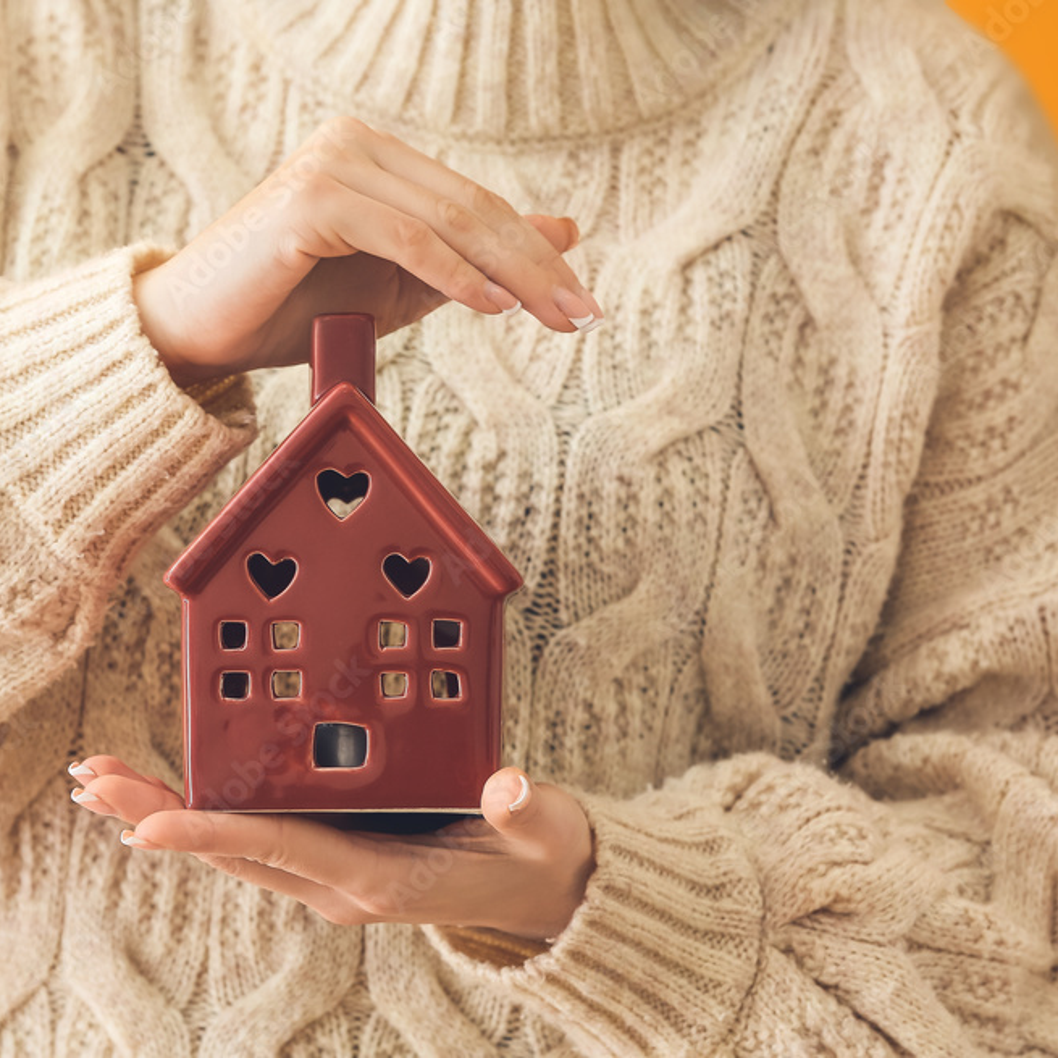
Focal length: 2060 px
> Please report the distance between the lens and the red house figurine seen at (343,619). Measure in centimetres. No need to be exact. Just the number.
69
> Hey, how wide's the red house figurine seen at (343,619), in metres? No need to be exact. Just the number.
0.11
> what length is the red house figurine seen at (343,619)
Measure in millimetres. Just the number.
165
